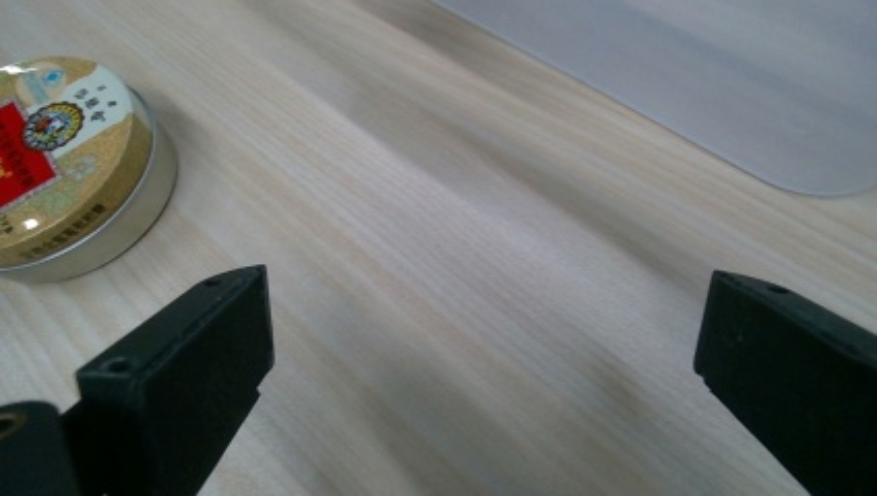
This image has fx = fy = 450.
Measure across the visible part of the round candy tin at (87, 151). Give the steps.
Physical size ≈ 6.6 cm
Edges: (87, 60), (87, 269)
Apparent size = 269 − 60 = 209 px
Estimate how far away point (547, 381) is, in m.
0.118
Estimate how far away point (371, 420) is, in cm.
11.6
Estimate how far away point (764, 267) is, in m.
0.127
